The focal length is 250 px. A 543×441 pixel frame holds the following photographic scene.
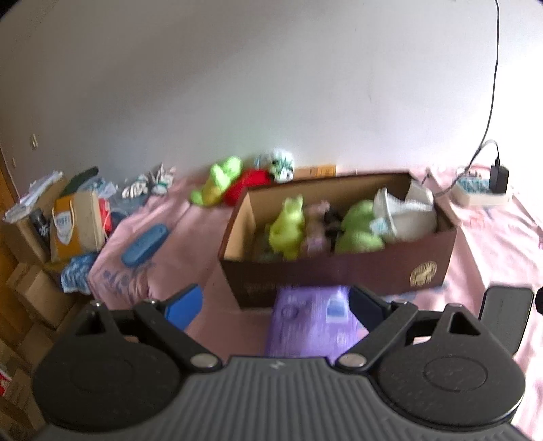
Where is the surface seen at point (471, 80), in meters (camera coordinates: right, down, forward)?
(0.559, -0.422, 0.485)

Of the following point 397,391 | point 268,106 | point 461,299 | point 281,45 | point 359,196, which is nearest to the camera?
point 397,391

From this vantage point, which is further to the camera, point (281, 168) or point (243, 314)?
point (281, 168)

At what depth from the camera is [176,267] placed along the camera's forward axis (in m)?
0.503

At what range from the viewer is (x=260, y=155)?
2.371 feet

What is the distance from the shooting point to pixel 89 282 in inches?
20.94

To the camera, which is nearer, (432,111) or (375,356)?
(375,356)

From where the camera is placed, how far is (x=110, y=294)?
19.92 inches

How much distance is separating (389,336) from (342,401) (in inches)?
1.30

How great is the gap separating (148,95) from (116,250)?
52.7 cm

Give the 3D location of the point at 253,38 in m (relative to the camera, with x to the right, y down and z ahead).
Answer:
(-0.075, -0.521, 0.564)

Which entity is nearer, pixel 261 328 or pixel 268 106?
pixel 261 328

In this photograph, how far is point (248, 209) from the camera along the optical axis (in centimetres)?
48.3

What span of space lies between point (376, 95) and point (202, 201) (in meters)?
0.579

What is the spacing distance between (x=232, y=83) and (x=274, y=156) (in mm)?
259

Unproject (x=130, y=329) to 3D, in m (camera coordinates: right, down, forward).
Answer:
(-0.062, 0.043, 0.084)

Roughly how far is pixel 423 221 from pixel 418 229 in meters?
0.013

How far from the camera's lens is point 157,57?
2.039ft

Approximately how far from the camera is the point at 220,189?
670 millimetres

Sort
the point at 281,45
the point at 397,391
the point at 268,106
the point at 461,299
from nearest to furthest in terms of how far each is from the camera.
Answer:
1. the point at 397,391
2. the point at 461,299
3. the point at 281,45
4. the point at 268,106

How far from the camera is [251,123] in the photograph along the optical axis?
28.28 inches

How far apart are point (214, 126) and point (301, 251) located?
1.875 feet

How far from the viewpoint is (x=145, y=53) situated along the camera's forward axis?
613mm
